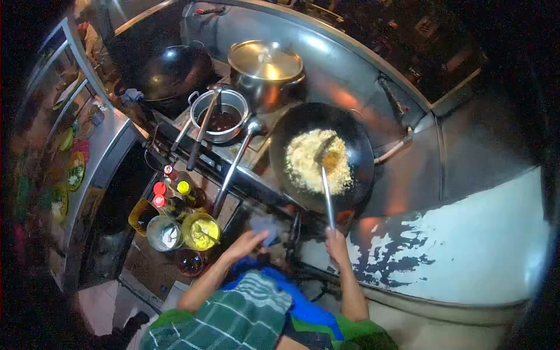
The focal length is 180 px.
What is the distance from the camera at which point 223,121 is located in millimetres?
687

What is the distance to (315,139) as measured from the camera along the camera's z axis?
2.573ft

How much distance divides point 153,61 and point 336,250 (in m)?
1.229

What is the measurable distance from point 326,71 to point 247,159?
552 millimetres

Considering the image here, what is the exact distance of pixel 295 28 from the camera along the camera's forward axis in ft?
2.062

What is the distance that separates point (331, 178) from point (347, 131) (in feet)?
0.805

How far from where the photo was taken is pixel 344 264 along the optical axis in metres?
0.466

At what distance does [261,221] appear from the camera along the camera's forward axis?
51.1 cm

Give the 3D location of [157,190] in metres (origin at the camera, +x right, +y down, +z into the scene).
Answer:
(-0.437, 0.034, 0.518)

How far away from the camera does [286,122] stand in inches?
30.32

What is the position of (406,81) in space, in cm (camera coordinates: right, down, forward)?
(57.6, -45.8, 58.9)

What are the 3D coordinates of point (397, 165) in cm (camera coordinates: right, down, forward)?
(56.1, -7.2, 74.8)

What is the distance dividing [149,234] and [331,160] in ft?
2.534

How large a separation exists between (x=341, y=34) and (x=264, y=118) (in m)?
0.554

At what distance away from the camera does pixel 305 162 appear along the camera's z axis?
78.2 cm

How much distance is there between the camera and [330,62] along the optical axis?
0.680 metres

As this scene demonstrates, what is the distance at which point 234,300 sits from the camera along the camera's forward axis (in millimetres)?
213
